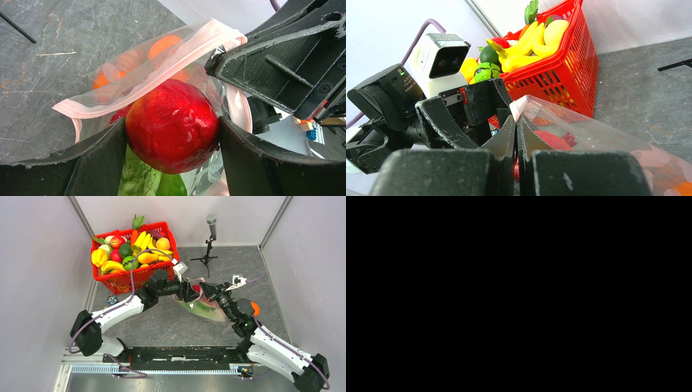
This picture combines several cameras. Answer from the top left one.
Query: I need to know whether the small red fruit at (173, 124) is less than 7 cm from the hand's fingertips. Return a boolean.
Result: true
